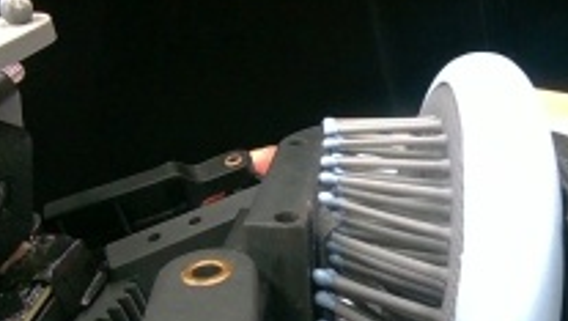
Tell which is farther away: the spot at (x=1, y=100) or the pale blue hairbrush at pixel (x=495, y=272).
the spot at (x=1, y=100)
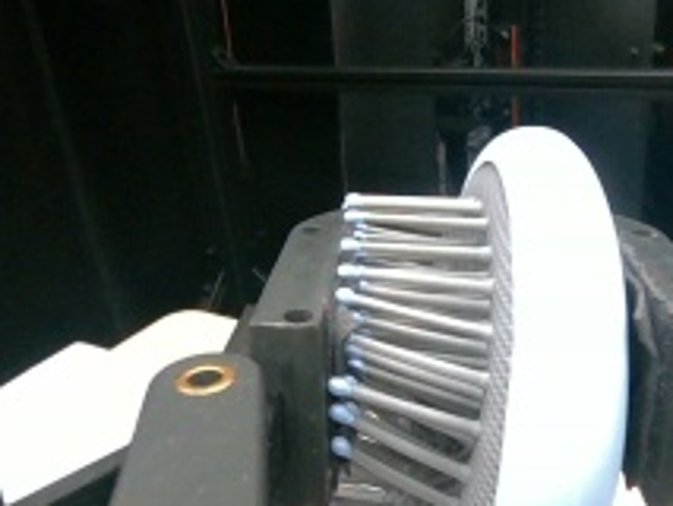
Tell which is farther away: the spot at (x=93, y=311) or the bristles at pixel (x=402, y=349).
the spot at (x=93, y=311)
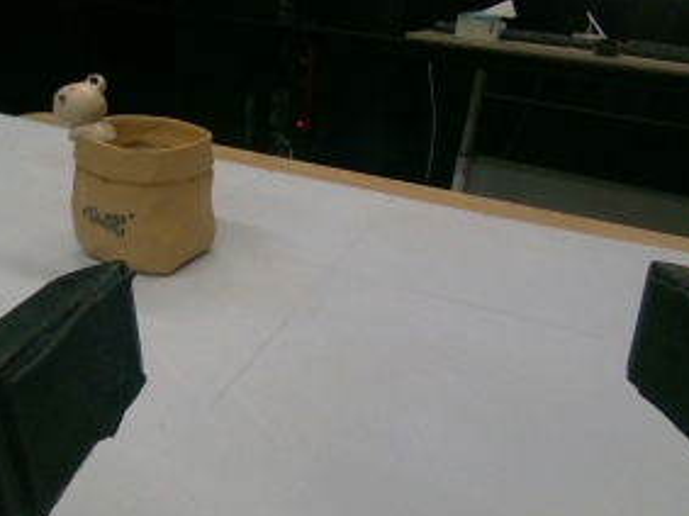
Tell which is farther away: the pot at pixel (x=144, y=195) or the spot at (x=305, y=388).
the pot at pixel (x=144, y=195)
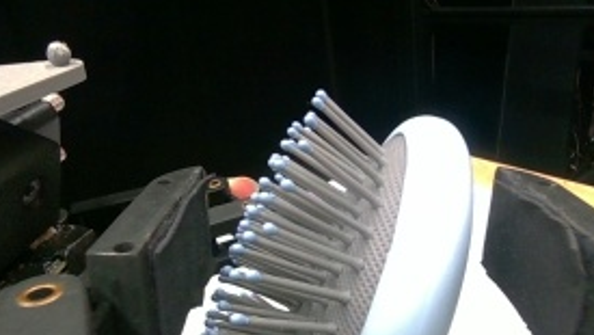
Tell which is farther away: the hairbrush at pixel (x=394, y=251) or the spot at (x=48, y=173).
the spot at (x=48, y=173)
